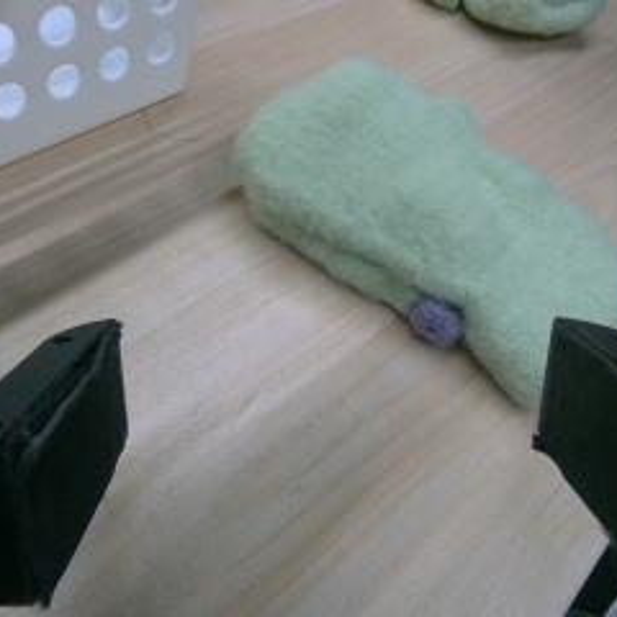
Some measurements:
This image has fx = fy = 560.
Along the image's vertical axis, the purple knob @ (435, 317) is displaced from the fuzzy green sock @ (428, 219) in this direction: down.
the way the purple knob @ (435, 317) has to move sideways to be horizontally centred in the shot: left.
